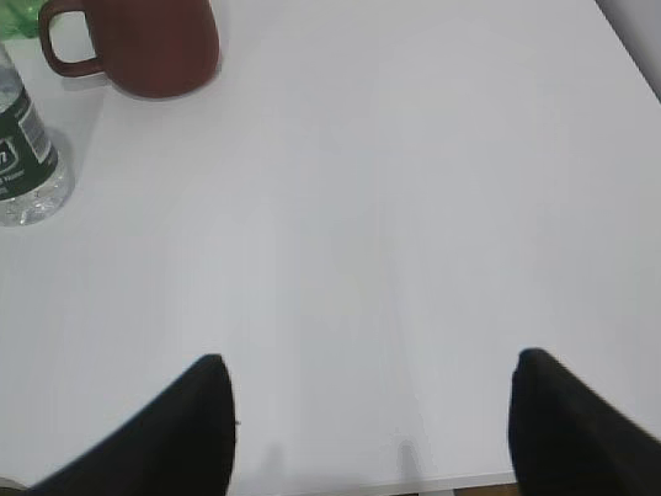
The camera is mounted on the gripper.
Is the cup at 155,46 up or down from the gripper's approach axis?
Up.
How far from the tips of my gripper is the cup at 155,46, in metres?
About 0.353 metres.
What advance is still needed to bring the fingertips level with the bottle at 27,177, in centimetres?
About 23.8 centimetres.
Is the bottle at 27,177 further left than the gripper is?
Yes.
